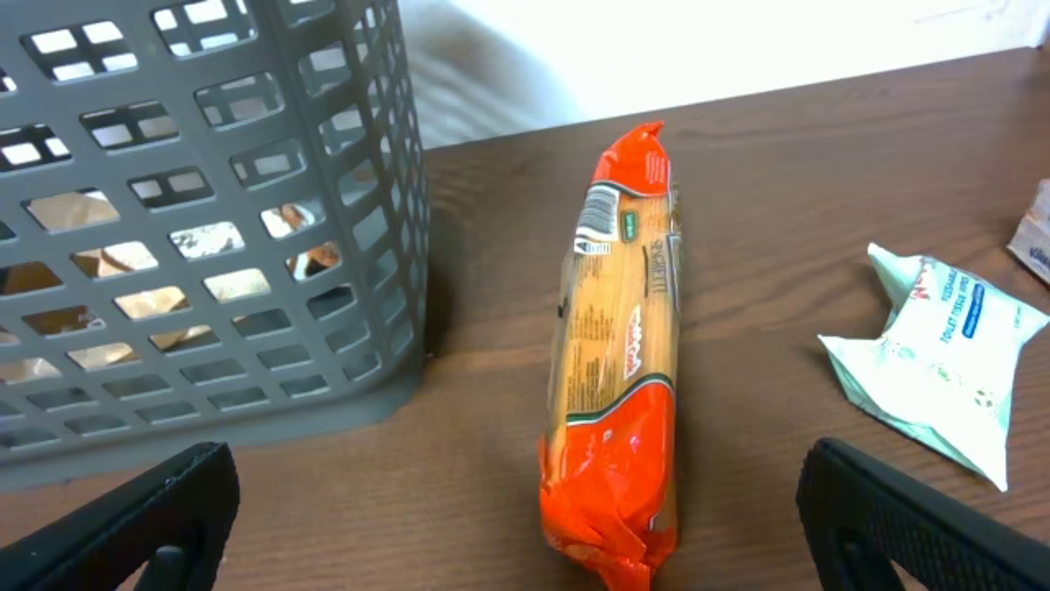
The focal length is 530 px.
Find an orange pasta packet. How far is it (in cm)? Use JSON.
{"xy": [607, 442], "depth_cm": 20.2}
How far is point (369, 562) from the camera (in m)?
0.24
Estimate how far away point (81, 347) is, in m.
0.22
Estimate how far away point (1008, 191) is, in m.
0.37
